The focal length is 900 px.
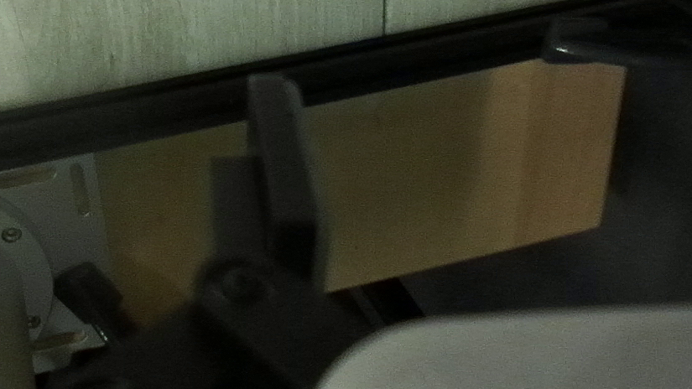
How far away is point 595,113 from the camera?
0.52m

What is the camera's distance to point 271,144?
0.13m

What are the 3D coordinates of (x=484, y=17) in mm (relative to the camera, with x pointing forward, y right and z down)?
(453, 66, -87)

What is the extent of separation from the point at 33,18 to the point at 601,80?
0.30 metres

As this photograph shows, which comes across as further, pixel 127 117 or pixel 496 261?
pixel 496 261

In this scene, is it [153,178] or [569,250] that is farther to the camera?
[569,250]

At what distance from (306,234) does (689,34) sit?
0.41 meters

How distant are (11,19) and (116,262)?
0.14 meters

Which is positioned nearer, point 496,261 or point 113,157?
point 113,157

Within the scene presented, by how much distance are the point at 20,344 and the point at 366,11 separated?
216mm

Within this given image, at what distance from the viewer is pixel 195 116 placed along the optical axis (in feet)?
1.32

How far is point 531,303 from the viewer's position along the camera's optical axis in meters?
0.70

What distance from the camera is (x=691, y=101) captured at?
55.1 cm

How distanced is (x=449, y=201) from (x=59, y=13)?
242 mm

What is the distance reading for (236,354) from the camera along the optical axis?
0.338ft

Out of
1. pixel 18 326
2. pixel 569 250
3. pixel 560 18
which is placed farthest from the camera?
pixel 569 250

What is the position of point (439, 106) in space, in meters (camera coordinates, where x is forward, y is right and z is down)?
(0.475, 0.047, -0.046)

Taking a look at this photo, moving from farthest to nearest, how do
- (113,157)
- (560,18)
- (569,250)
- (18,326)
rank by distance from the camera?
(569,250) > (560,18) > (113,157) > (18,326)

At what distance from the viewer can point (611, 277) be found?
0.65 m

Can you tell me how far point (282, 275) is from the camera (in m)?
0.11

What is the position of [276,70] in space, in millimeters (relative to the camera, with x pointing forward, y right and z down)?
(418, -32, -58)

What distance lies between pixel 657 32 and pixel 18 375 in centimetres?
33.9

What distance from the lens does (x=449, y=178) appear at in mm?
506
